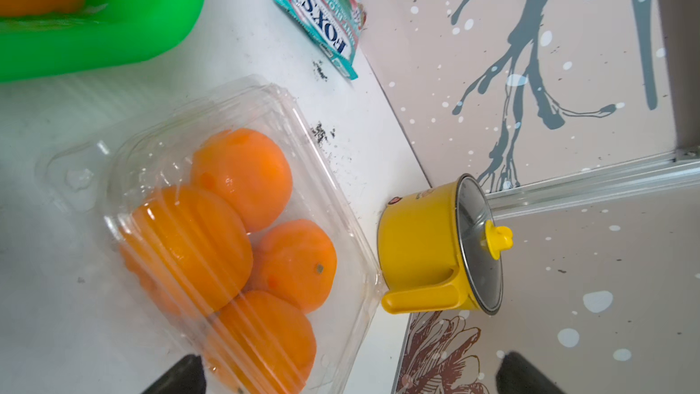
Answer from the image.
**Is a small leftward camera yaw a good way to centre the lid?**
no

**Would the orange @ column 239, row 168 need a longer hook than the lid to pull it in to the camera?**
no

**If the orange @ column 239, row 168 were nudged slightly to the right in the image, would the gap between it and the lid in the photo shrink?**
yes

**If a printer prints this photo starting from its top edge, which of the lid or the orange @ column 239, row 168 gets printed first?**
the orange

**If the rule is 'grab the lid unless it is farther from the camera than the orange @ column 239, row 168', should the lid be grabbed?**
no

